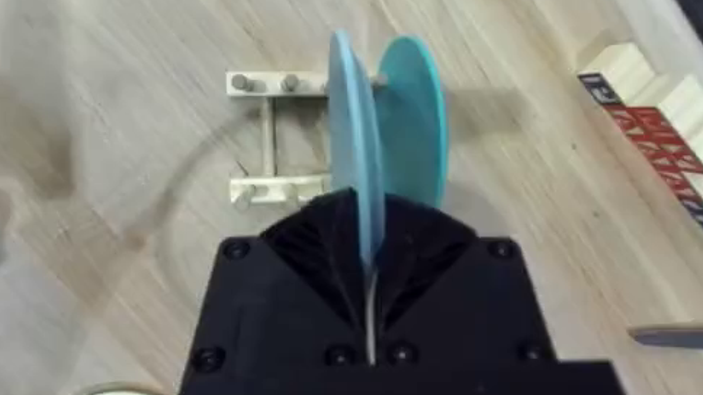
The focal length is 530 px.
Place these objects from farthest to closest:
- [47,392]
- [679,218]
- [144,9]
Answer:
[679,218] → [47,392] → [144,9]

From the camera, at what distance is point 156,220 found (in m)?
0.353

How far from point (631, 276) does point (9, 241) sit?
0.432 metres

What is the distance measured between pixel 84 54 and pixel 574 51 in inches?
12.85

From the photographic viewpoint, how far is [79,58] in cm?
33.3

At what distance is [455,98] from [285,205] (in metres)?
0.138

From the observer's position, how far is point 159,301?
1.186ft

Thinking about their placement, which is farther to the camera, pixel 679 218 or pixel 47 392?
pixel 679 218

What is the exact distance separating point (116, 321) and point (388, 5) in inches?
10.92

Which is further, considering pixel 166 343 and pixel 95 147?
pixel 166 343

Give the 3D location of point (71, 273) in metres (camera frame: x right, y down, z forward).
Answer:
(-0.181, 0.049, 0.353)

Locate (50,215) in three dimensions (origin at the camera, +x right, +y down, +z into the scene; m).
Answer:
(-0.192, 0.011, 0.345)

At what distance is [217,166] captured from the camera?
352 mm

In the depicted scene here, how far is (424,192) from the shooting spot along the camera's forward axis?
0.262 metres

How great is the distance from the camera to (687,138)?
0.322 m

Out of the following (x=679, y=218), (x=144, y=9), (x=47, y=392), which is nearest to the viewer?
(x=144, y=9)

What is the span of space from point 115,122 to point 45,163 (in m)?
0.050

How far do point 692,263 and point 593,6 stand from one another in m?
0.209

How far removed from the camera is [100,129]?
0.341 metres

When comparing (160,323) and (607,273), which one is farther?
(607,273)

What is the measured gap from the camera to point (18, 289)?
1.150 ft

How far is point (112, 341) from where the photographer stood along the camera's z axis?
1.188ft

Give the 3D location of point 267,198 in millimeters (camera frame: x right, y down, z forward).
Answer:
(-53, 0, 341)
